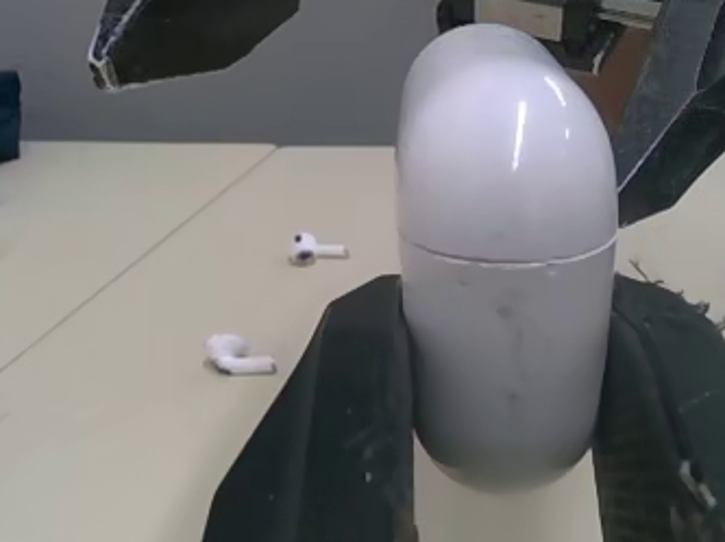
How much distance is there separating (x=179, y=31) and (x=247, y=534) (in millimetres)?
90

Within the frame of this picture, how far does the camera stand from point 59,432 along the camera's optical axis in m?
0.324

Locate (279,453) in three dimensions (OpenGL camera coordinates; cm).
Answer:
(-0.6, -1.4, -6.8)

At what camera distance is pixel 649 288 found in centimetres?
8.4

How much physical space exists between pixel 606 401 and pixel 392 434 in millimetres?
24

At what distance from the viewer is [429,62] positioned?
0.284ft

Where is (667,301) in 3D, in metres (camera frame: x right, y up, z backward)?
(0.030, -0.003, -0.082)

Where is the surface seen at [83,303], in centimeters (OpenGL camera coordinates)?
(-13.8, -1.6, -43.6)

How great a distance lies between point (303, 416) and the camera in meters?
0.071

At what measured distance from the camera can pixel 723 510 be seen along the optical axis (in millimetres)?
60

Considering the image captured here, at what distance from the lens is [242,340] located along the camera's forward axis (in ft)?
1.226

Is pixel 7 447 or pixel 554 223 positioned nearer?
pixel 554 223

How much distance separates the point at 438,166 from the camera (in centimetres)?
7.6

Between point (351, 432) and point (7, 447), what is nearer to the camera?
point (351, 432)

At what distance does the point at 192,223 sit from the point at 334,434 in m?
0.483

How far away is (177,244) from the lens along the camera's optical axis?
0.506 metres

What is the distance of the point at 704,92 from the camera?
91 millimetres

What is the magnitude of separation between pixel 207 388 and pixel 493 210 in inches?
11.42

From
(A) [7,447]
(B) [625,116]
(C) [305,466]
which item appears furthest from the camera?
(A) [7,447]

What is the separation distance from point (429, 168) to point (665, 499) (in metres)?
0.034

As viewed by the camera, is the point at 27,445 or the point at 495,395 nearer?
the point at 495,395

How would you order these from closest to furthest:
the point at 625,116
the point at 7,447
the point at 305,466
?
the point at 305,466 → the point at 625,116 → the point at 7,447
